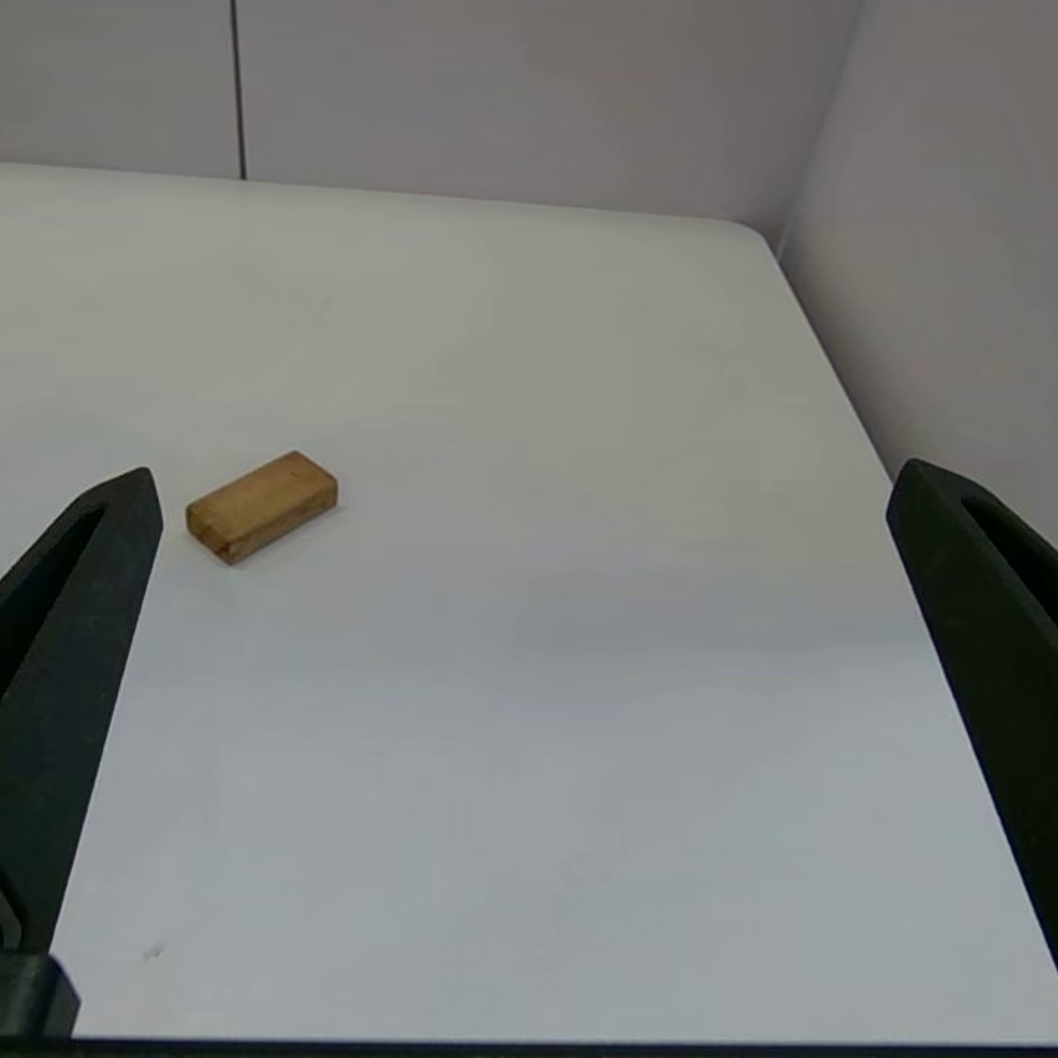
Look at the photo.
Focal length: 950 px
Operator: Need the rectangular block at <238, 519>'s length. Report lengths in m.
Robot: 0.062 metres.
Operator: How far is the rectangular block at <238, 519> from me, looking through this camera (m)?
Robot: 0.386 metres.
